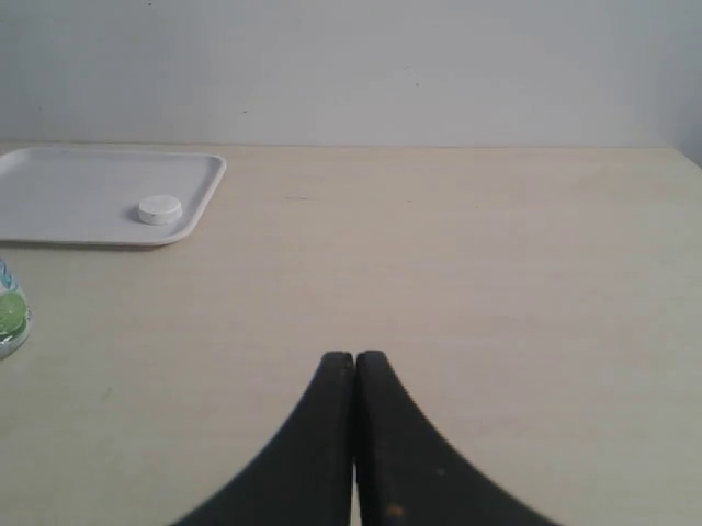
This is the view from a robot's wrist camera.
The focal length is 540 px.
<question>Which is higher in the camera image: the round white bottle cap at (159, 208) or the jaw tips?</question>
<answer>The round white bottle cap at (159, 208).</answer>
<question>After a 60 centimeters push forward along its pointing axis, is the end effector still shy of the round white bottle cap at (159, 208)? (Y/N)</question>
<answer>N.</answer>
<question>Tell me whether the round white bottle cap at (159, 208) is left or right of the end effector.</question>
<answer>Left.</answer>
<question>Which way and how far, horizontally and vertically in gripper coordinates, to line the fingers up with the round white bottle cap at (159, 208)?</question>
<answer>18.0 centimeters left, then 7.9 centimeters down.</answer>
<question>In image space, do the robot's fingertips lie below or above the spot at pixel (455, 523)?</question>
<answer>Above.</answer>
